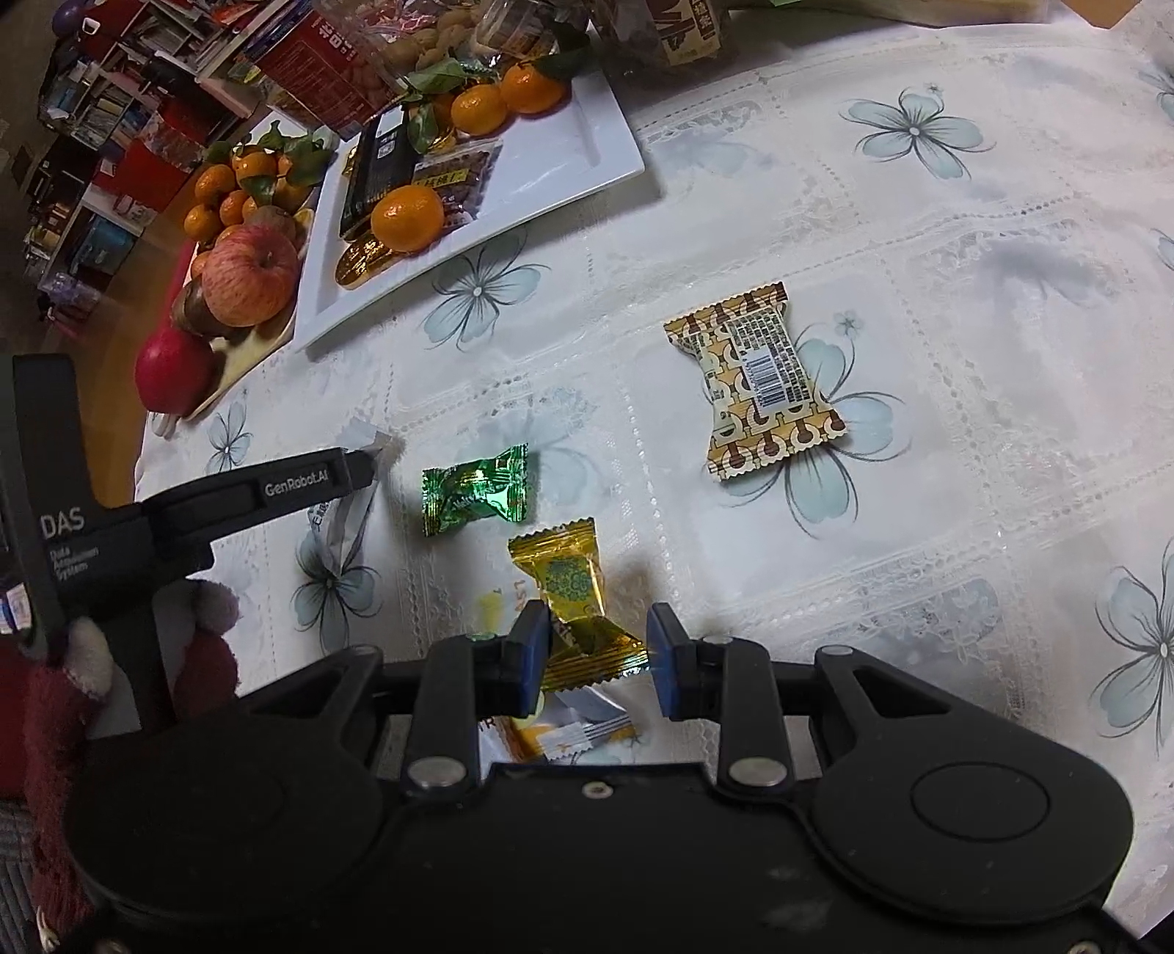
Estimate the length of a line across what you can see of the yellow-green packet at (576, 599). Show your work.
Actual size: about 4.5 cm
Edge pixels: (558, 527), (597, 681)
Size in pixels = sqrt((597 - 558)^2 + (681 - 527)^2) = 159 px
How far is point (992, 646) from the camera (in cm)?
15.2
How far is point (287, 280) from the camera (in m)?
0.338
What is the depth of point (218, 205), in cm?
38.7
